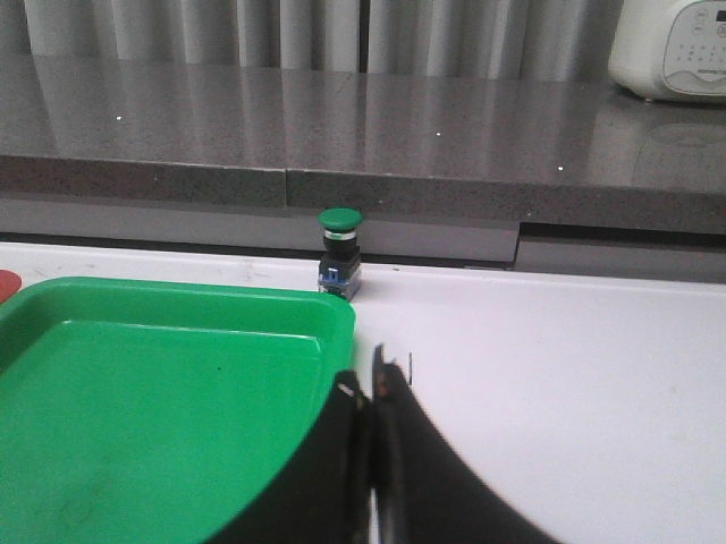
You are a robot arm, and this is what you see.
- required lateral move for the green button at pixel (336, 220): left
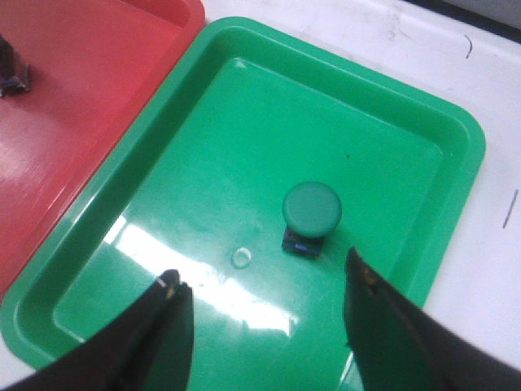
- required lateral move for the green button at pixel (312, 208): right
